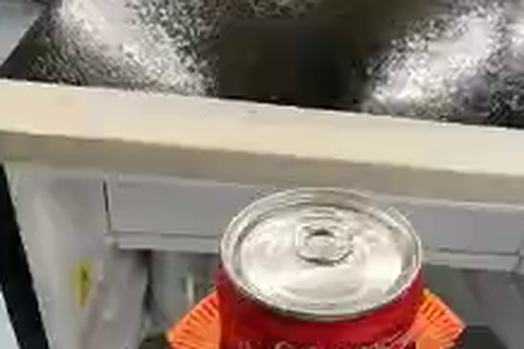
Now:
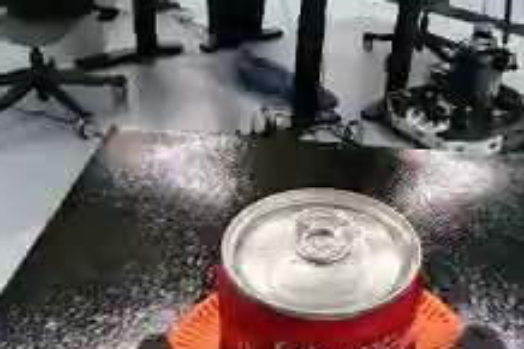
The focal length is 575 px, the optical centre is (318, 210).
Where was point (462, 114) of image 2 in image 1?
hidden
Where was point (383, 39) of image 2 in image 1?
out of view
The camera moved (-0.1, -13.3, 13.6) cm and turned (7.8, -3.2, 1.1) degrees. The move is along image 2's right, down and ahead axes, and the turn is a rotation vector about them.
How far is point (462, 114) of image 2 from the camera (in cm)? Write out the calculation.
In image 1: hidden, so can't triangulate
Depth ~ 229.9 cm
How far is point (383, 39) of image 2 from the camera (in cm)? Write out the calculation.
In image 1: out of view, so can't triangulate
Depth ~ 355.9 cm
